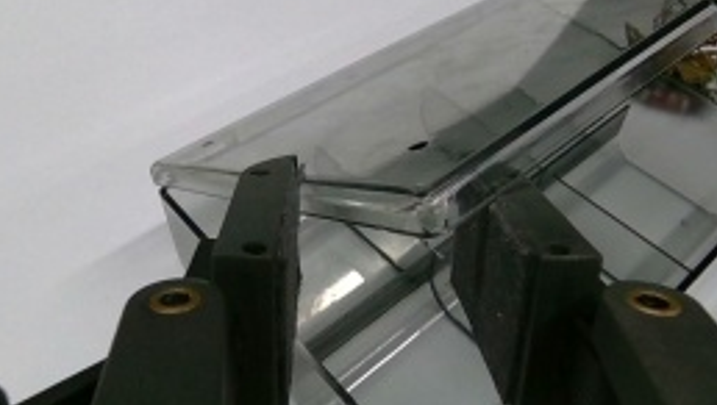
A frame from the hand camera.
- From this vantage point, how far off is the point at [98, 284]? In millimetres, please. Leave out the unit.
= 209
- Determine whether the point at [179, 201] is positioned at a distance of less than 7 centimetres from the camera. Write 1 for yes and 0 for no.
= 0
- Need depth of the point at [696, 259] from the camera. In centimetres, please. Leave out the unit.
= 23
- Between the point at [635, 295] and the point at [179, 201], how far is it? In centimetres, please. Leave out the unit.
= 13
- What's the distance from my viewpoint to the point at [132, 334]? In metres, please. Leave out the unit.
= 0.07
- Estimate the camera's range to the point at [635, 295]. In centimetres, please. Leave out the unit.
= 8
